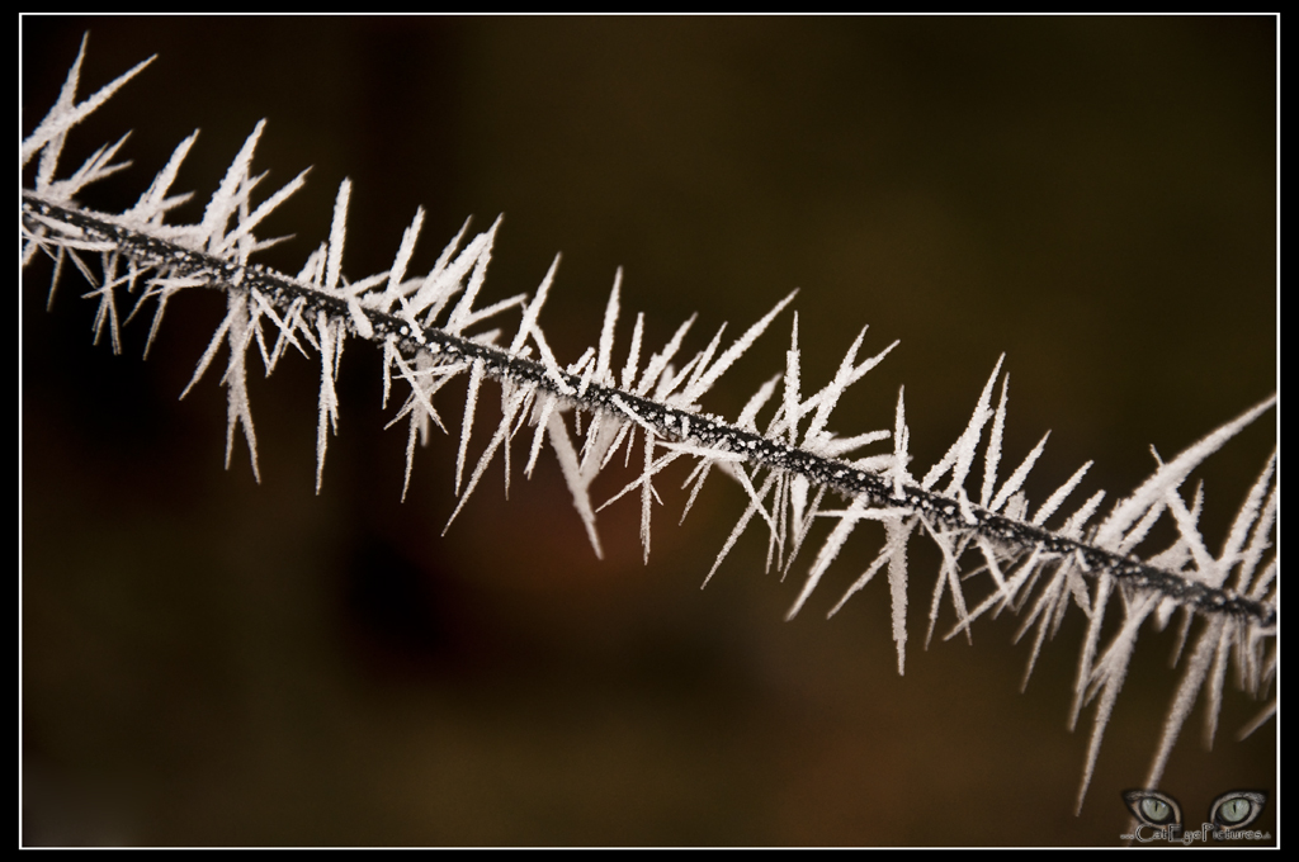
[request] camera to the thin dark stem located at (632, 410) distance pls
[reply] 5.6 cm
